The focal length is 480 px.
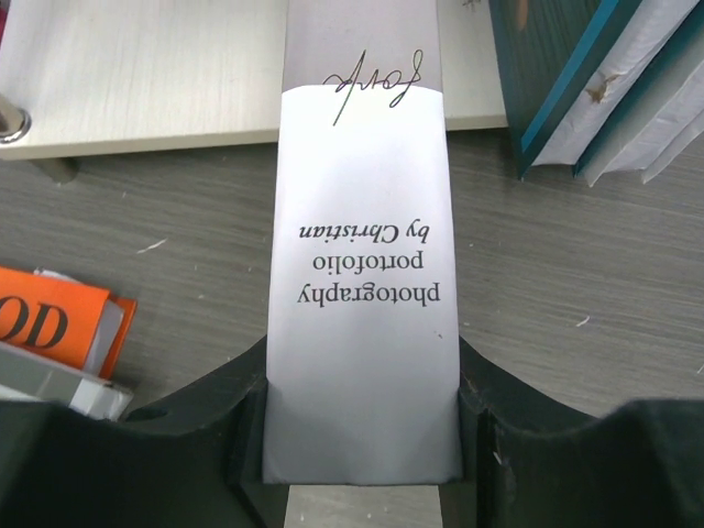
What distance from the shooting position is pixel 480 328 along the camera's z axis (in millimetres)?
352

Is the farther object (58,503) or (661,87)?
(661,87)

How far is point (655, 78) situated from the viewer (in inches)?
8.96

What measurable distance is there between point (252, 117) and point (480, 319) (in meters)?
0.22

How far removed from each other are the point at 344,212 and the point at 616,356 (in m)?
0.32

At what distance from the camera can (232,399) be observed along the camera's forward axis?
0.08 metres

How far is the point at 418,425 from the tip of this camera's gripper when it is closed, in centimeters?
6.0

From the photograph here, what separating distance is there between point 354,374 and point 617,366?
316 mm

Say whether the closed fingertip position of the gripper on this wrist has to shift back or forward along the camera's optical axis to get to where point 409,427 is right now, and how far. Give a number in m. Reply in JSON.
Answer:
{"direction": "back", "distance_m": 0.058}

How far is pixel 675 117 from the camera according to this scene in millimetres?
245

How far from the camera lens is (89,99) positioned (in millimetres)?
361

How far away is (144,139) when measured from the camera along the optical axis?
13.70 inches

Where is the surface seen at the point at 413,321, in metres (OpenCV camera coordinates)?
(0.013, 0.012, 0.096)

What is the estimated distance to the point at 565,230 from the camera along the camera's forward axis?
0.38 meters

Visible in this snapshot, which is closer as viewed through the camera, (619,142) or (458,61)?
(619,142)

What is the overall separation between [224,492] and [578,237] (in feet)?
1.22

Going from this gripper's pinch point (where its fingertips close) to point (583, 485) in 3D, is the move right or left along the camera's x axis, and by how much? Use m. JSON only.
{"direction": "right", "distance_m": 0.017}

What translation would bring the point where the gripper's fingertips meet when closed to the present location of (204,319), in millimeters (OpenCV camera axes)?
(-116, 22, 217)

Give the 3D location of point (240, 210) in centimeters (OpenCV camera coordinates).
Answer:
(-9.1, -4.4, 39.5)

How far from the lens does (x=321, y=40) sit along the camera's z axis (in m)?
0.12

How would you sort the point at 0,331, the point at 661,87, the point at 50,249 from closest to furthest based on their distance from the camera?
1. the point at 661,87
2. the point at 0,331
3. the point at 50,249

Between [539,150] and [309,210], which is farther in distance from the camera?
[539,150]

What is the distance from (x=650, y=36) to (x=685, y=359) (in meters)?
0.25

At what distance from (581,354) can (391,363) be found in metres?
0.30

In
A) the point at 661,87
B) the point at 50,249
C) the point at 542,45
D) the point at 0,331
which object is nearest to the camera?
the point at 661,87

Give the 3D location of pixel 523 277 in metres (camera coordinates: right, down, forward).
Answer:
(0.133, 0.011, 0.364)

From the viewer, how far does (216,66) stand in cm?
36.6
